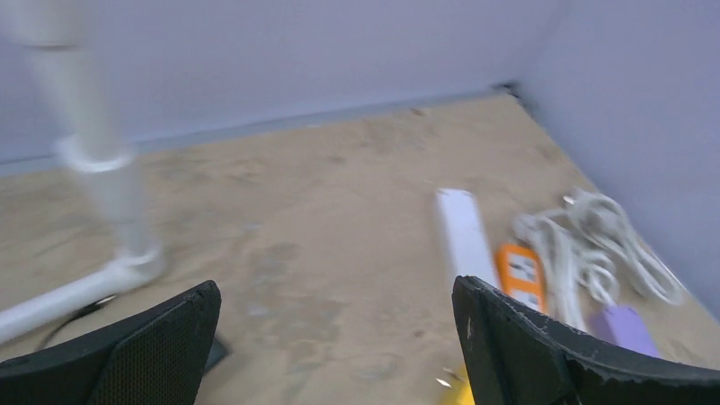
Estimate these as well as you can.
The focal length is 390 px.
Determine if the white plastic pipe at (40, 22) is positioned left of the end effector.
Yes

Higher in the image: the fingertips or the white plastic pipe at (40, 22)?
The white plastic pipe at (40, 22)

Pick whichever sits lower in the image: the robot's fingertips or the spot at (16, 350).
The spot at (16, 350)

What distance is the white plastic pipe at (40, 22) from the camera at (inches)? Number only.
6.9

